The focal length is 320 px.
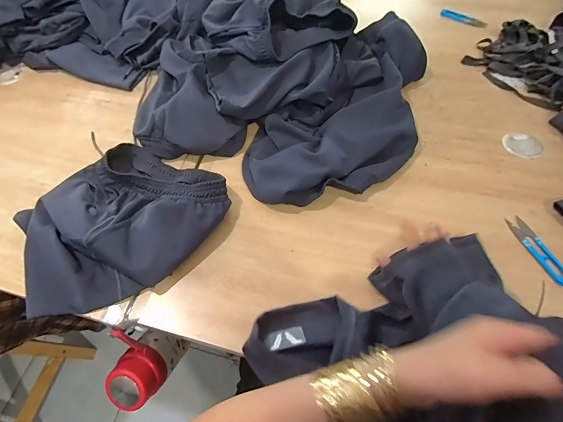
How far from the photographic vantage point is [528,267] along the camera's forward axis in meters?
0.534

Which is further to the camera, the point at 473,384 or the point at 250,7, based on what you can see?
the point at 250,7

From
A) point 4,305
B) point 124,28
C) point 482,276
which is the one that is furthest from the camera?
point 124,28

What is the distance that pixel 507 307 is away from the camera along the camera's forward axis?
42.6 centimetres

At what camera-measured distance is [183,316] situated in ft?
1.568

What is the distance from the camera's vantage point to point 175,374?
42.85 inches

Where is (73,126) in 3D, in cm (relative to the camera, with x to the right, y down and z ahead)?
(-47.4, -19.3, 68.8)

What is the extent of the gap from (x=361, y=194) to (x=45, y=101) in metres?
0.766

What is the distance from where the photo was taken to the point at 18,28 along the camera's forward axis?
76.4cm

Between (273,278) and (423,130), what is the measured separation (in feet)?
1.445

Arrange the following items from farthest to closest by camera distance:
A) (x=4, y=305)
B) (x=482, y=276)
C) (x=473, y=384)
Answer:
1. (x=4, y=305)
2. (x=482, y=276)
3. (x=473, y=384)

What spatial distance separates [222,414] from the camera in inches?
11.61

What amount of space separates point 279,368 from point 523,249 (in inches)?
16.79

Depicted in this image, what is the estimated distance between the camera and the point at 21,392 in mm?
1074

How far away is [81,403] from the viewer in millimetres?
1071

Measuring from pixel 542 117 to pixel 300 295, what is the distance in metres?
0.620

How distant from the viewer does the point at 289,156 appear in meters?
0.567

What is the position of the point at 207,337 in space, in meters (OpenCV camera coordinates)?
(-0.109, 0.185, 0.462)

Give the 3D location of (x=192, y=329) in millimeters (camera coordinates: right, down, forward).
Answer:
(-134, 177, 469)

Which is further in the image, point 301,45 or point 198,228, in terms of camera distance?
point 301,45

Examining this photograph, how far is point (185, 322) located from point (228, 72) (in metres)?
0.513

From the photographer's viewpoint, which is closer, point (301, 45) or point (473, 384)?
point (473, 384)

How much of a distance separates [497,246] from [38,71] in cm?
108.6
